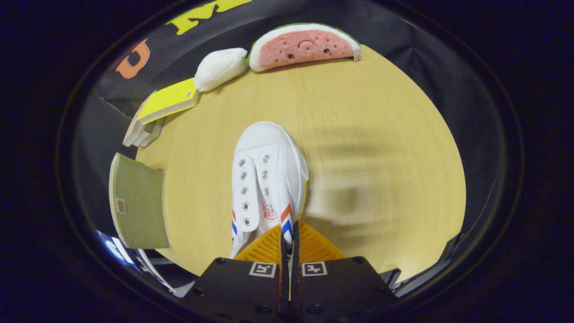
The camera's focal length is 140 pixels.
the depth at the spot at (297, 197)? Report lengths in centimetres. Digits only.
14.0

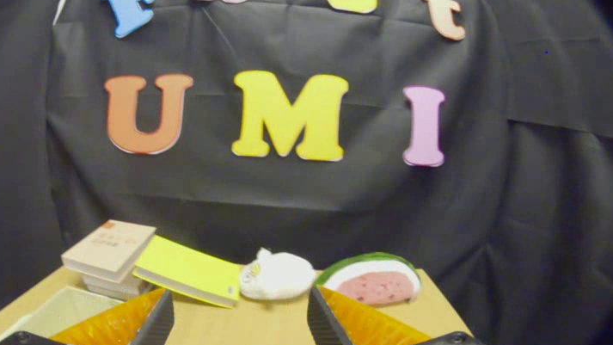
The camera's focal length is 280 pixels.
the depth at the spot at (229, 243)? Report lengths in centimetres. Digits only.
88.8

